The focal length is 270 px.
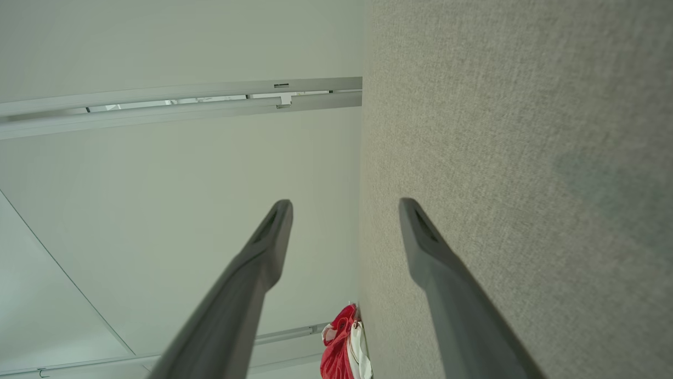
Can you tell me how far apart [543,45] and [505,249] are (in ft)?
0.318

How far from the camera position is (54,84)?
0.569 m

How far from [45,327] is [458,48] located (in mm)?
1441

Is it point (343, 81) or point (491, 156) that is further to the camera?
point (343, 81)

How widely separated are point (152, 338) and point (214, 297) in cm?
135.9

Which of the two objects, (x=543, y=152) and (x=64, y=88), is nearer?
(x=543, y=152)

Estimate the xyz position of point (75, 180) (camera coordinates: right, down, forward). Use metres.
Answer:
(-0.680, -0.022, 0.682)

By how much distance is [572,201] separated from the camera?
0.344ft

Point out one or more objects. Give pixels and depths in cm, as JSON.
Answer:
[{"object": "garment", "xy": [346, 353], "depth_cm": 59.1}]

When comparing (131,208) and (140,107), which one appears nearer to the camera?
(140,107)

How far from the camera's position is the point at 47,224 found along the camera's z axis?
0.734 m

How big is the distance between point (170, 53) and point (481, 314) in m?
0.731

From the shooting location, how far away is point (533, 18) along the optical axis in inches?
4.24

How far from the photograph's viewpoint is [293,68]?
0.640 meters

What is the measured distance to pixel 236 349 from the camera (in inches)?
2.40

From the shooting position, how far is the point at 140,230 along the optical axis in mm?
796

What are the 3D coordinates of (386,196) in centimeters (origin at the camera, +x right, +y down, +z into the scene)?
(5.7, 0.8, 30.7)

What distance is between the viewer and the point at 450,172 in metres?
0.179
